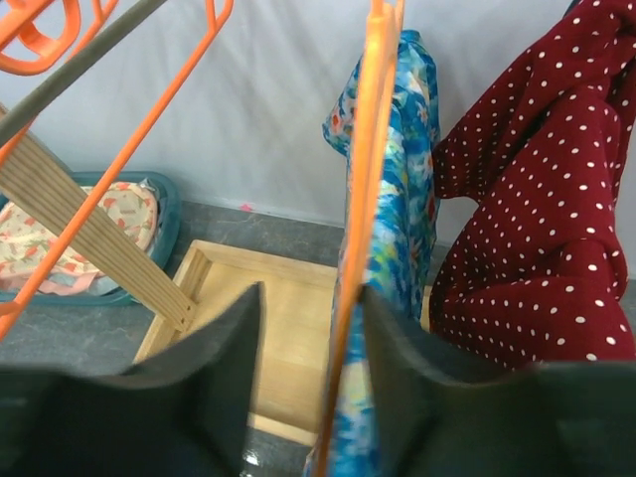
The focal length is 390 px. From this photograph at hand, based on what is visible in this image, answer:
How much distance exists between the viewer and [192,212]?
73.9 cm

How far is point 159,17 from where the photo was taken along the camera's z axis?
43.1 centimetres

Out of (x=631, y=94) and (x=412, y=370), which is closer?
(x=412, y=370)

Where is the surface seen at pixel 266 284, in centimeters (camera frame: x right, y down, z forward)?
(-8.0, 7.4, 63.2)

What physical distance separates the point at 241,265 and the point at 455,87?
41.2 cm

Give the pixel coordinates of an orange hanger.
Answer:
(373, 149)

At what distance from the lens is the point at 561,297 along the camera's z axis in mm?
174

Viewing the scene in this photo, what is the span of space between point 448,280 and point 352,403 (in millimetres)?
167

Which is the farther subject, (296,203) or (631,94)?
(296,203)

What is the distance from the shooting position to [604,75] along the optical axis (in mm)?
227

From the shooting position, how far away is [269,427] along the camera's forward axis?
48.2cm

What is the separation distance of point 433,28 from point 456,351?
35.8 cm

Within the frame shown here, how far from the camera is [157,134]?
621 millimetres

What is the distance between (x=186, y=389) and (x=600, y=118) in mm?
253

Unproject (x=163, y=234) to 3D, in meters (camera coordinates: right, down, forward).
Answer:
(-0.247, -0.009, 0.626)

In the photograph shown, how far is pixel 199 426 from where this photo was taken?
0.230ft

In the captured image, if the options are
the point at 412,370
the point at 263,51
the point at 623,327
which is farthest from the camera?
the point at 263,51

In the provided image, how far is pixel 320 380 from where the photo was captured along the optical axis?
546 millimetres
